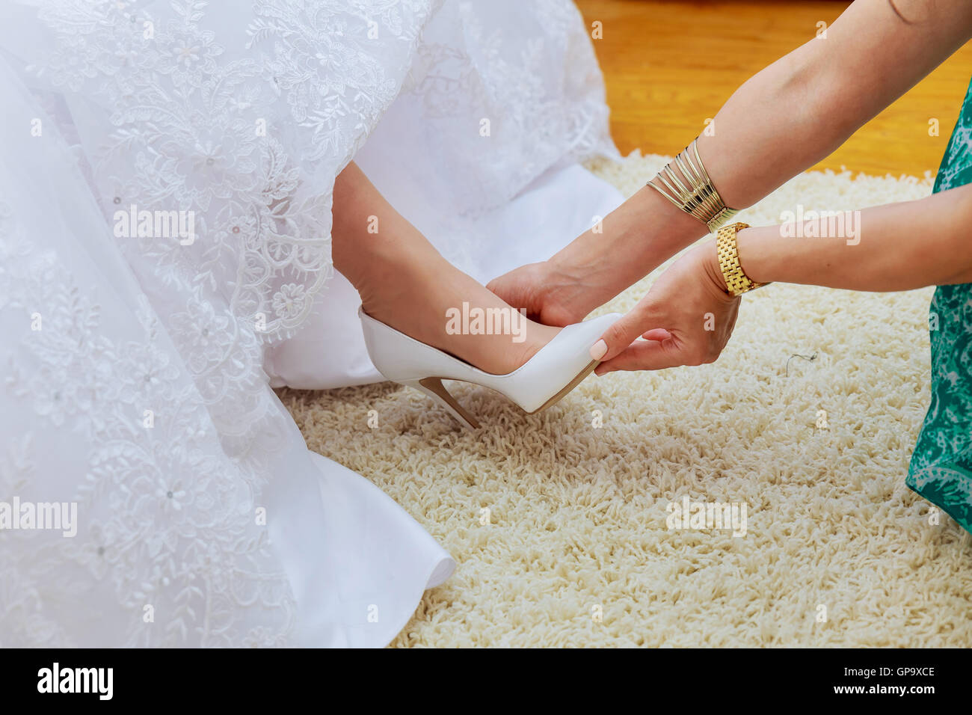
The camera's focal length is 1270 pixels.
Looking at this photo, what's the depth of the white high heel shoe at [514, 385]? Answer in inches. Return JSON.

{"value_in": 47.2}

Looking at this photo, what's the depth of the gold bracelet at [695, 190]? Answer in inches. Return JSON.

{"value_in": 46.1}

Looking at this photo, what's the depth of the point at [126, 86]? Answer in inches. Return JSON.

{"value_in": 39.0}

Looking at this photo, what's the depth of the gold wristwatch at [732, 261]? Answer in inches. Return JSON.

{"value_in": 42.2}

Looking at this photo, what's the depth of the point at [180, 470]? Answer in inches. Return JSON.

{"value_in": 37.9}

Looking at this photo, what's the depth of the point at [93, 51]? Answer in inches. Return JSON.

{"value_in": 38.8}

